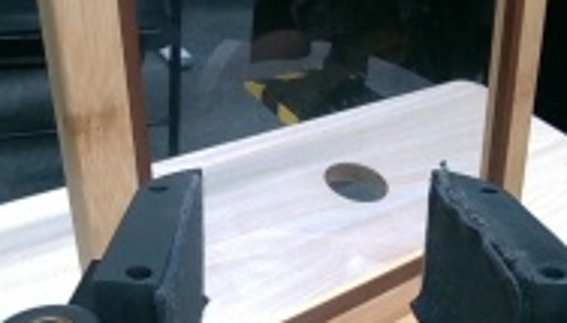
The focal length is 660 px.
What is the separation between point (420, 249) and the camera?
30.7 centimetres

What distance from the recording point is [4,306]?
35.0 cm

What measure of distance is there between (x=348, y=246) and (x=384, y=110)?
5.8cm

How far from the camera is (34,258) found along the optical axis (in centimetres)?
38.3

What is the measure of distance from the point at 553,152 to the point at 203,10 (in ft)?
1.575

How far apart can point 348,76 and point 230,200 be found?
0.065 m

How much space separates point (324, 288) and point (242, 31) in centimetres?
11.7

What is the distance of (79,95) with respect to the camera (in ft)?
0.574

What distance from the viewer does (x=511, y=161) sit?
1.052 feet

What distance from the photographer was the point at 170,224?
90 millimetres

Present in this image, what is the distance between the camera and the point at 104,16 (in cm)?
17.4

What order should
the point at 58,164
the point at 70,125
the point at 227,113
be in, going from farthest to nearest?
the point at 58,164 > the point at 227,113 > the point at 70,125

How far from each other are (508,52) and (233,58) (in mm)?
147

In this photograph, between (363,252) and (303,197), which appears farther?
(363,252)

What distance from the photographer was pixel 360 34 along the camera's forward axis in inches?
9.57

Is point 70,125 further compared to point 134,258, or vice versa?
point 70,125

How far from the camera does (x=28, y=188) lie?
1.385 m

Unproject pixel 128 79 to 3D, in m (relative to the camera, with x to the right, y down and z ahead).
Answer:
(-0.043, -0.023, 0.183)

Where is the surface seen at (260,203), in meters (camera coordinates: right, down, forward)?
(-0.008, 0.016, 0.238)

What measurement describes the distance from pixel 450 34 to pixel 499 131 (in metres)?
0.062

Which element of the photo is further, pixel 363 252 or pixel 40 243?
pixel 40 243

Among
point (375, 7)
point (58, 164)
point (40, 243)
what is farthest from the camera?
point (58, 164)

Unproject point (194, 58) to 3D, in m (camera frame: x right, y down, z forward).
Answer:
(-0.027, -0.031, 0.200)
